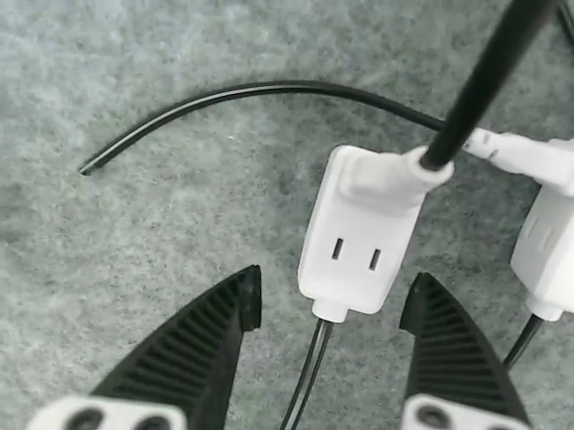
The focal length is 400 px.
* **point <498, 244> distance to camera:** 0.146 meters.
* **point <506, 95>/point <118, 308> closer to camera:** Point <506, 95>.
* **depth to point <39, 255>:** 0.150 meters.
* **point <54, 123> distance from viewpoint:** 0.138 meters.
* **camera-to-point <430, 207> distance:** 0.143 meters.
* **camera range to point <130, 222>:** 0.146 meters.
